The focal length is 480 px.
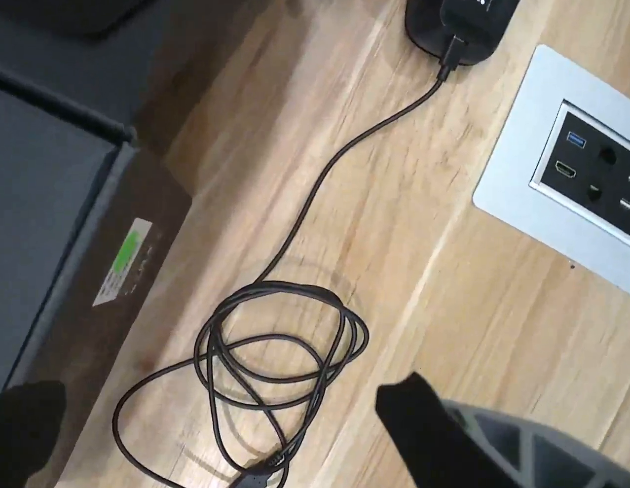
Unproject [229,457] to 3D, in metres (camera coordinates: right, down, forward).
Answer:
(-0.050, 0.133, 0.287)

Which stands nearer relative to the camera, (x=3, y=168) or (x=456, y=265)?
(x=3, y=168)

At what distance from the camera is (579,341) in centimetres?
32.2

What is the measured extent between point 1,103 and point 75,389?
137 mm

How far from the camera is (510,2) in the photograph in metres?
0.287

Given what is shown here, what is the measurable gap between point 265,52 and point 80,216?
0.655 feet

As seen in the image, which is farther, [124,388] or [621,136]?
[621,136]

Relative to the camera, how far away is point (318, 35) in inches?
12.00

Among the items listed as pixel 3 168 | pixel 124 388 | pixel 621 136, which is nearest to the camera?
pixel 3 168

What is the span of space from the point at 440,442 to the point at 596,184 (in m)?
0.298

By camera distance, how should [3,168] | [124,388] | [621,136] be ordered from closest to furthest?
1. [3,168]
2. [124,388]
3. [621,136]

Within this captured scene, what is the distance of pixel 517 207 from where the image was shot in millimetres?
318

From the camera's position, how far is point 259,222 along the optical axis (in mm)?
296

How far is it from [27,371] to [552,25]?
368mm

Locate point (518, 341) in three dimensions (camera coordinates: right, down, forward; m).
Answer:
(0.132, 0.061, 0.316)

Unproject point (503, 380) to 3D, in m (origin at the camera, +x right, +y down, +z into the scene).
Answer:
(0.122, 0.086, 0.315)

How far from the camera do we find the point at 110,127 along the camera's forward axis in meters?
0.142

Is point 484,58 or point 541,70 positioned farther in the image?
point 541,70

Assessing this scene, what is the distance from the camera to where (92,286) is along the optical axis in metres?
0.161

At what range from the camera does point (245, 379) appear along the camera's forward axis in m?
0.293

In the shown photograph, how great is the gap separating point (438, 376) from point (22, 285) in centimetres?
25.2

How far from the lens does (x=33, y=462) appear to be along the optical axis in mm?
85

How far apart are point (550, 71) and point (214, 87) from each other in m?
0.220
